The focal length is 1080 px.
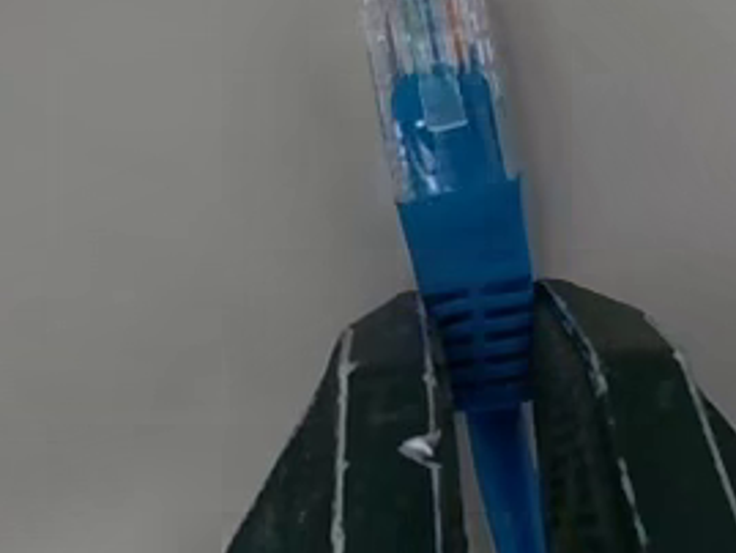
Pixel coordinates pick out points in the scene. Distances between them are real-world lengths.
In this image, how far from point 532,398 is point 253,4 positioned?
0.148 feet

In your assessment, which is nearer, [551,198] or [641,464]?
[641,464]

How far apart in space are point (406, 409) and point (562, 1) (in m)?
0.050

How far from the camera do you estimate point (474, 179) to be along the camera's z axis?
9.6cm

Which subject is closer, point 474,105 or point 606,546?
point 606,546

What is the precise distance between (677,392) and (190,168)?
0.164 ft

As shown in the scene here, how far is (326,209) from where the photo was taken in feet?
0.334

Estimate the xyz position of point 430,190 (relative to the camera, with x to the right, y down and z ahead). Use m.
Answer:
(0.006, -0.008, 0.096)

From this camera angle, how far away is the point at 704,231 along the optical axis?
0.344 ft

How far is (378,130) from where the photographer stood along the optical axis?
0.337 feet

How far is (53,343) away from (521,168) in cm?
4.7

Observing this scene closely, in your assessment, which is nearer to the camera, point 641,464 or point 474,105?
point 641,464

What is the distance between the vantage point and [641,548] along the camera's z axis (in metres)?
0.065

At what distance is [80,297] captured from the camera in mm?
103

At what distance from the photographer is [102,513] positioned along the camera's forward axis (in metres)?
0.102

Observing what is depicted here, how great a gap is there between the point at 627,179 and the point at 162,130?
4.5 cm

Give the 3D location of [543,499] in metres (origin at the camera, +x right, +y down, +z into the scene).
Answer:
(0.014, 0.017, 0.085)

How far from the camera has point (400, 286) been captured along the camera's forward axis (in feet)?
0.333

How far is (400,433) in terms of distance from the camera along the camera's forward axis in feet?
0.238

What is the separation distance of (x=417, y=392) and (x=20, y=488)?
4.6 cm

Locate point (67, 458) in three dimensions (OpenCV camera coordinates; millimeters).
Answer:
(-28, 17, 103)
